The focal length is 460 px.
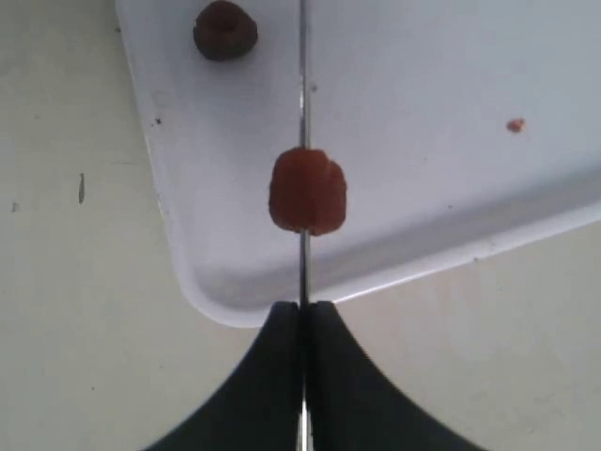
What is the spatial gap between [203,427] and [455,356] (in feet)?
0.407

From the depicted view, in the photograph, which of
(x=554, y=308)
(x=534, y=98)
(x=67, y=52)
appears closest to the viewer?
(x=554, y=308)

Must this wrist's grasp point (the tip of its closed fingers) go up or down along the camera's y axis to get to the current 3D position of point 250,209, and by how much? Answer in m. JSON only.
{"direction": "up", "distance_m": 0.033}

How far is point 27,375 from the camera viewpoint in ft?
0.614

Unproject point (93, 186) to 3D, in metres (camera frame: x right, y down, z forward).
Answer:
(-0.091, -0.009, 0.207)

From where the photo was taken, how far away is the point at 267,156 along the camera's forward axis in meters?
0.198

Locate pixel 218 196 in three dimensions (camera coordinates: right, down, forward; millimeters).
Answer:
(-34, -4, 196)

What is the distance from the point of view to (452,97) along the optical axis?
0.193m

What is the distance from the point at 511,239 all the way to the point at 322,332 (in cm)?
10.1

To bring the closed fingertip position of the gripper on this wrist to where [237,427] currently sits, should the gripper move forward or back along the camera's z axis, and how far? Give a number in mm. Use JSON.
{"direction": "back", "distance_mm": 54}

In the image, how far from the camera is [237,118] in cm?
20.5

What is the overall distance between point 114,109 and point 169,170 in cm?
4.5

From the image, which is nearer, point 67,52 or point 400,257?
point 400,257

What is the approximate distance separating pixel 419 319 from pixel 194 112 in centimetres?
12.9

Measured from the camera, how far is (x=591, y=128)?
0.182m

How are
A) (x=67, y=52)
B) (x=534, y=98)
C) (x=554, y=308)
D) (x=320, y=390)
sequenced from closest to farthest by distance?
(x=320, y=390)
(x=554, y=308)
(x=534, y=98)
(x=67, y=52)

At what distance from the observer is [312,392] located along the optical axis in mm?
99

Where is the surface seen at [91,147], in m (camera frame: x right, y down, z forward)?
(-0.095, -0.027, 0.213)

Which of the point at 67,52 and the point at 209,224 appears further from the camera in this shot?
the point at 67,52

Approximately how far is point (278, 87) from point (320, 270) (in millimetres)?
84

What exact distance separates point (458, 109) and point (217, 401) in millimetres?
158

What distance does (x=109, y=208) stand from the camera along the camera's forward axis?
0.666 ft

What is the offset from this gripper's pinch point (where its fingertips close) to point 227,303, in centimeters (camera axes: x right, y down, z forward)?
(-2.9, 0.3, 5.8)

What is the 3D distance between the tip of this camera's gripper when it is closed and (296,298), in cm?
5.4

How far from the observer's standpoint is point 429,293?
0.174 meters

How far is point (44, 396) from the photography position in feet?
0.603
